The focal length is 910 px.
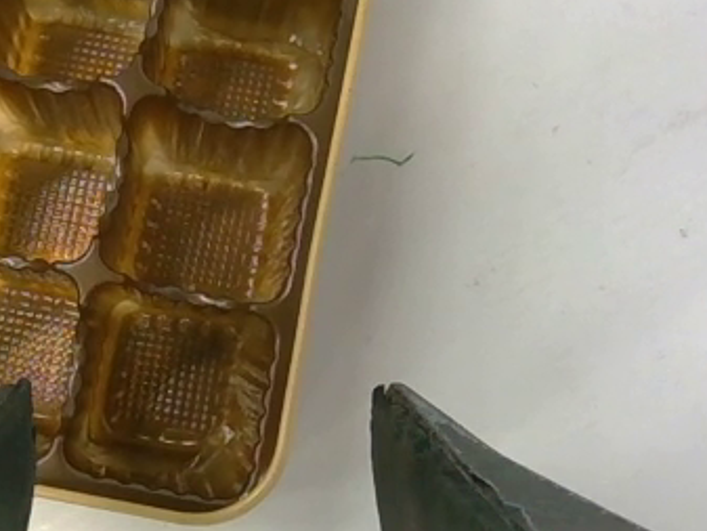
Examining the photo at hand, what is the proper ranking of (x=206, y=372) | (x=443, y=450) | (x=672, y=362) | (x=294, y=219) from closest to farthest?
1. (x=443, y=450)
2. (x=294, y=219)
3. (x=206, y=372)
4. (x=672, y=362)

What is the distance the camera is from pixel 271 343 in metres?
0.198

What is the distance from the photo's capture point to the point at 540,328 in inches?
10.00

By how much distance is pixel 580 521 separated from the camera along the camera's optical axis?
92 mm

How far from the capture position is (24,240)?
231 mm

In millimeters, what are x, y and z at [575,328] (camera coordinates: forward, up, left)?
(255, -17, -58)

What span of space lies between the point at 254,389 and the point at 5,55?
10.8 centimetres

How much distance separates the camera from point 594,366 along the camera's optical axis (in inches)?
10.00

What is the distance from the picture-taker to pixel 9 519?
121mm

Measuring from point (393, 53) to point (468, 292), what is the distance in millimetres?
71

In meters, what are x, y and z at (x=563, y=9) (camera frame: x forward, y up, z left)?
(0.273, 0.073, -0.058)

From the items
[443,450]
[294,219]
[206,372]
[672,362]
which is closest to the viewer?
[443,450]

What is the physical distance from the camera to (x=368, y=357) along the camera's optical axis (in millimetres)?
247

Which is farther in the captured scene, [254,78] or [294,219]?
[254,78]

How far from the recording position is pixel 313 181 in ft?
0.652

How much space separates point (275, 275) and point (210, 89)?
0.057 m

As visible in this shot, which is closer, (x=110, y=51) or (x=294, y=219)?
(x=294, y=219)

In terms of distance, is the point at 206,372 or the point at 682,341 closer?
the point at 206,372

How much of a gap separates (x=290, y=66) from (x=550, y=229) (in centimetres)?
8.4

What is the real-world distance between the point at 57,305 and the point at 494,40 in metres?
0.143

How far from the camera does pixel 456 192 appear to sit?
25.9 centimetres

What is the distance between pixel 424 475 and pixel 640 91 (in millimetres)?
188

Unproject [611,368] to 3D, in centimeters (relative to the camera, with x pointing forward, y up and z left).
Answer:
(25.4, -2.8, -6.7)
